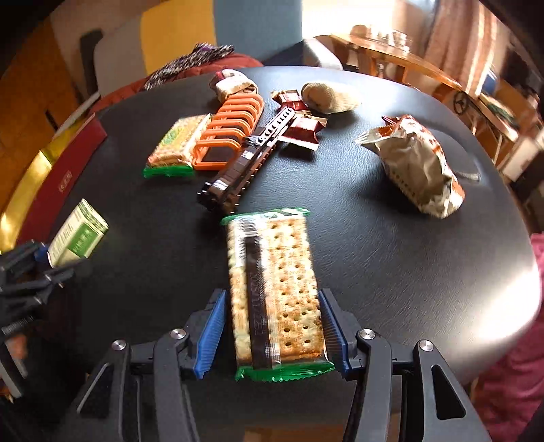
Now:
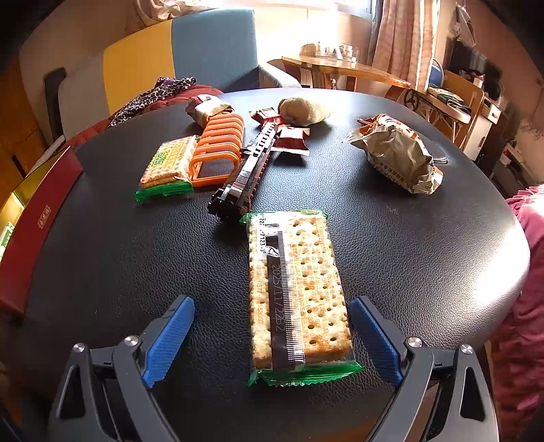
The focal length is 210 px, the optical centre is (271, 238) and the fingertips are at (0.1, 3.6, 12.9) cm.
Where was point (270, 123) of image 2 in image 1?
[287, 109]
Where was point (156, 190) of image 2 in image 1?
[161, 170]
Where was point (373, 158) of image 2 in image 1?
[385, 165]
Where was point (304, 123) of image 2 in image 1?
[326, 112]
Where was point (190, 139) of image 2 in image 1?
[204, 119]
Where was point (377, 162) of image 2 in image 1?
[389, 170]
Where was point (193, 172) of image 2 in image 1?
[197, 156]
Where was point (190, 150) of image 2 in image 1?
[200, 131]
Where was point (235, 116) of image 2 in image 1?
[253, 97]
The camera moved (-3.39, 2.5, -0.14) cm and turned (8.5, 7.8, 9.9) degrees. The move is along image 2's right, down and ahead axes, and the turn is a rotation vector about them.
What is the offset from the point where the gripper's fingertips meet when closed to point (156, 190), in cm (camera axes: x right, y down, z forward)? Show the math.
Match in image 1: (161, 170)
Lens distortion: too large to triangulate
Estimated depth ≈ 17.1 cm
Right of the camera ≈ -10.7 cm
Down from the camera ≈ -4.5 cm
Offset = (right, down, depth) - fingertips = (-10.7, -4.5, 17.1) - (0.1, 3.6, 12.9) = (-10.8, -8.1, 4.2) cm
Would closing now pinch that exact spot? no
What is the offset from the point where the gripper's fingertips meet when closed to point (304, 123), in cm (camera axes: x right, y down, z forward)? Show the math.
Match in image 1: (326, 112)
Lens distortion: significant, but it mostly cancels in the depth
Corrected for the turn = (326, 112) rotated by (-8.5, -7.8, -9.9) degrees = (276, 149)
Disparity in x = 276 - 304 = -28 px
Pixels from centre = 276 - 271 = 5 px
Depth = (focal length * move right - pixels from centre * move ahead) / disparity = (210 * (-3.39) - 5 * (-0.14)) / (-28) = (-711.9 - (-0.7)) / (-28) = -711.2 / (-28) = 25.4 cm
Right of the camera ≈ 4.6 cm
Down from the camera ≈ -15.7 cm
Offset = (right, down, depth) - fingertips = (4.6, -15.7, 25.4) - (0.1, 3.6, 12.9) = (4.5, -19.3, 12.5) cm
Would closing now pinch that exact spot? no
